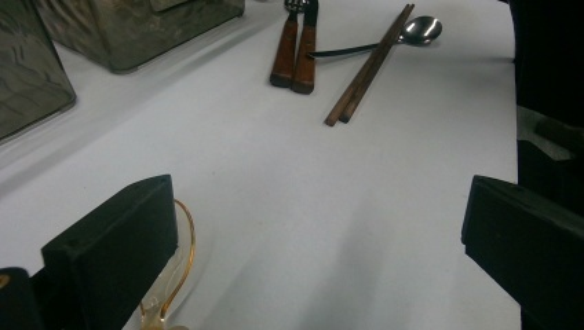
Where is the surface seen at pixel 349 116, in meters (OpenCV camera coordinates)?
(0.040, -0.035, 0.210)

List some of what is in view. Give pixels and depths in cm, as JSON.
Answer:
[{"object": "thin golden utensil", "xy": [179, 266], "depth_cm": 13.0}]

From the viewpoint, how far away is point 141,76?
20.9 cm

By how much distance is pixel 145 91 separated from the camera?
0.200 meters

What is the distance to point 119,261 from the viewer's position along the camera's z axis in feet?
0.199

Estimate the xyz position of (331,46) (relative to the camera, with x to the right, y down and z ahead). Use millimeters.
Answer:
(37, -113, 282)

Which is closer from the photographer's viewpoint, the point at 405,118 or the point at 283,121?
the point at 283,121

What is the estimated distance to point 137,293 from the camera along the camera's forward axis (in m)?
0.067

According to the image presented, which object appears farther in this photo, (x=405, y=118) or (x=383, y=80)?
(x=383, y=80)

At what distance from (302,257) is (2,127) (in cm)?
16.6

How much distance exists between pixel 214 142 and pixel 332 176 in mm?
74

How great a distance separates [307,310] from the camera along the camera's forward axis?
0.127 m

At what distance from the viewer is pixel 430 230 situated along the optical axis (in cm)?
16.3

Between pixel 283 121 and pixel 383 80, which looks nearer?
pixel 283 121

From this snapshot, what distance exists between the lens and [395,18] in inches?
13.80

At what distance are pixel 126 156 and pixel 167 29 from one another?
111 millimetres

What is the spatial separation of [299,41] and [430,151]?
0.142 meters

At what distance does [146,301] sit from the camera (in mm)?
117
